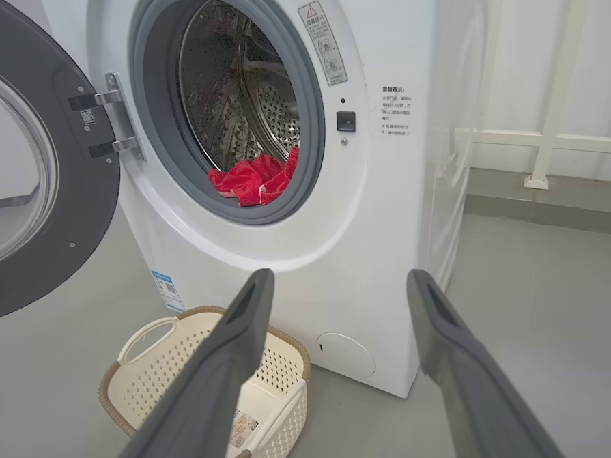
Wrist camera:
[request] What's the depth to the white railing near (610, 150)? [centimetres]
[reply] approx. 98.6 cm
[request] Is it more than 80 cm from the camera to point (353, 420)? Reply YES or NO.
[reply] NO
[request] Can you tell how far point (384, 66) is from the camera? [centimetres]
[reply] approx. 32.9 cm
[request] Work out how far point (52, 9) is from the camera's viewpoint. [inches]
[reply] approx. 21.2 in
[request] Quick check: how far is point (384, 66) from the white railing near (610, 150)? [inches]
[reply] approx. 43.5 in
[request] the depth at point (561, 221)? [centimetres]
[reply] approx. 100.1 cm
